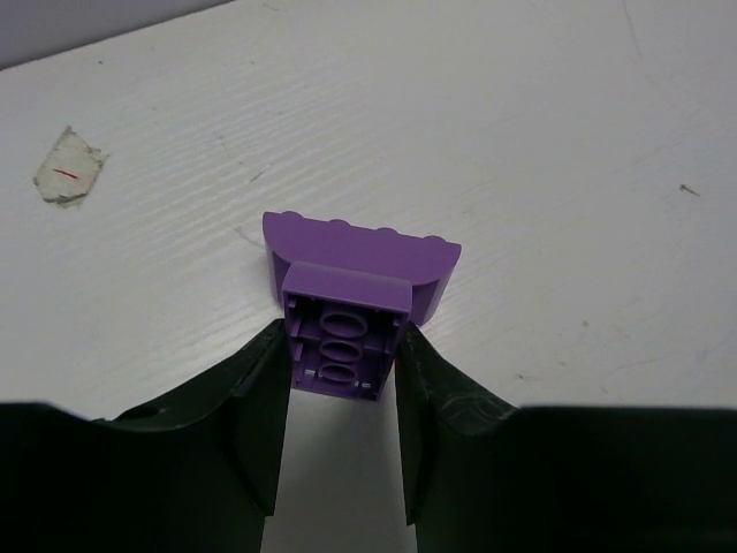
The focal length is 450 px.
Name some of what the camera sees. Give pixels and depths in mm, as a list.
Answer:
- purple brick [358, 259]: 132 mm

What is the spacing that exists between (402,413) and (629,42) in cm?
23.0

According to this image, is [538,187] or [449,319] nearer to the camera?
[449,319]

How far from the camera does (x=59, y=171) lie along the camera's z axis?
170 millimetres

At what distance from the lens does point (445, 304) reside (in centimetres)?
17.7

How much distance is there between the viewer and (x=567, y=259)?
19.0cm

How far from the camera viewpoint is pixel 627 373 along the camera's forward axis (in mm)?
181

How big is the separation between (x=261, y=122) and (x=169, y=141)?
3.7cm

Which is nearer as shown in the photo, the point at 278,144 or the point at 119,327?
the point at 119,327

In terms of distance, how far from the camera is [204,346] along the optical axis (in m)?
0.161

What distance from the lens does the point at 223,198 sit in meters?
0.176

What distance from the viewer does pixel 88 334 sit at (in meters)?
0.156

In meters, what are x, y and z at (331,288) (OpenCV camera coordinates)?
(-0.008, 0.002, 0.119)

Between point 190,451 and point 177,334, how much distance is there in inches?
4.28

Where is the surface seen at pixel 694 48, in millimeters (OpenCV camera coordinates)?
(174, -121, 233)

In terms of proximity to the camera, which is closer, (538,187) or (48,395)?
(48,395)

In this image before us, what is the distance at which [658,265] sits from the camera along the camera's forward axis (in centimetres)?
19.6

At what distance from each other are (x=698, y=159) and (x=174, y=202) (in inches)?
9.40
